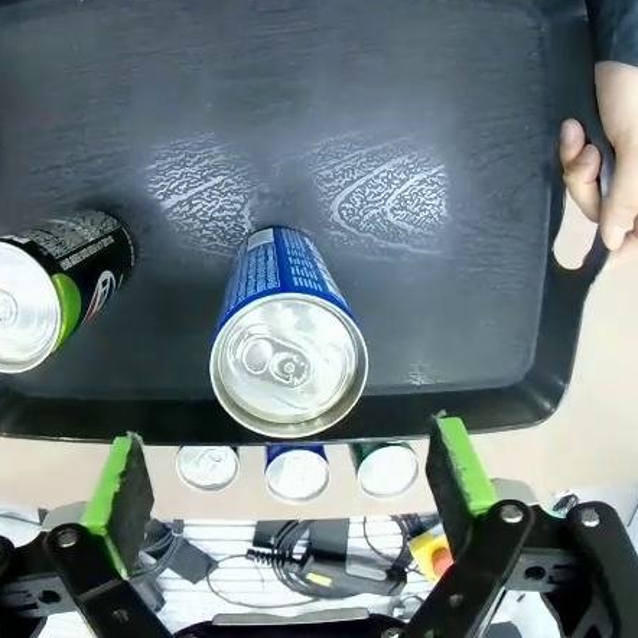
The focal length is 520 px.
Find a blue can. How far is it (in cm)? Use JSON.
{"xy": [298, 475], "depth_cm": 39.4}
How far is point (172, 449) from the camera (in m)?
0.553
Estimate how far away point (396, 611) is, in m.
0.781
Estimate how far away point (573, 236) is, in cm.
48.4
